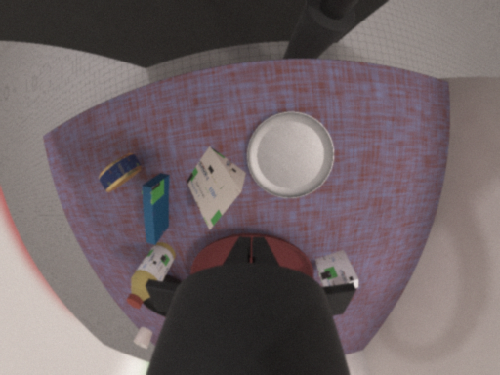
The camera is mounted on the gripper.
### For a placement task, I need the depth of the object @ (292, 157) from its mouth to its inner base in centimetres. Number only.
0.8

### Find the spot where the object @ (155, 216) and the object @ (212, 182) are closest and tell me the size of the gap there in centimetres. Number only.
3.5

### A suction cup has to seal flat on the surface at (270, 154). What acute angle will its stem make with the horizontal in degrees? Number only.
90

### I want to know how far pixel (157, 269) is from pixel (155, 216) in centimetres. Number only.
11.9

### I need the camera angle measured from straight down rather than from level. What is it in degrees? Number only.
21

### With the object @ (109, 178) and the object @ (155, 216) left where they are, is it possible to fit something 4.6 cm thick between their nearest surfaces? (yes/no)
No

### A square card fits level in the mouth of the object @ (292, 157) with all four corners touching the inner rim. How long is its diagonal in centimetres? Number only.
14.6

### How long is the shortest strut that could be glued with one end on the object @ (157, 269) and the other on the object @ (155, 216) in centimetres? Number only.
5.1

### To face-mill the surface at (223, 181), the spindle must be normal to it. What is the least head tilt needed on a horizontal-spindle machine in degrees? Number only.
42

